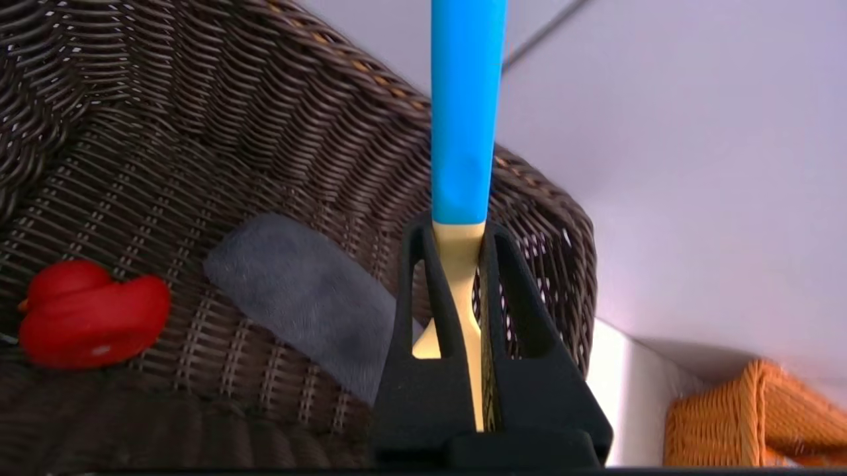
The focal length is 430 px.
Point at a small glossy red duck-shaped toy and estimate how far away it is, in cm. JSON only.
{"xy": [93, 317], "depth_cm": 16.6}
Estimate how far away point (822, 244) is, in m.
0.23
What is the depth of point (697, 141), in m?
0.19
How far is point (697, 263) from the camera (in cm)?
27.1
